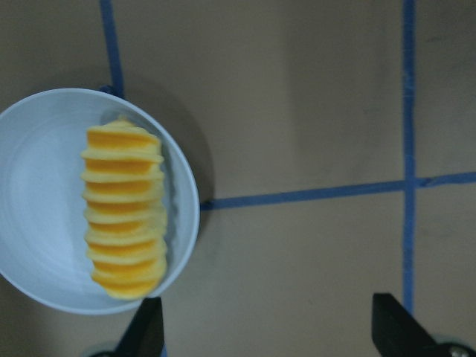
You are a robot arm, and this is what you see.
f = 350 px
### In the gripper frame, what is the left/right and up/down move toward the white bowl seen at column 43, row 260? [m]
Left: 0.196 meters and down: 0.037 meters

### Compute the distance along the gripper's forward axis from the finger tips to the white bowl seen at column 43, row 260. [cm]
Roughly 16.0 centimeters

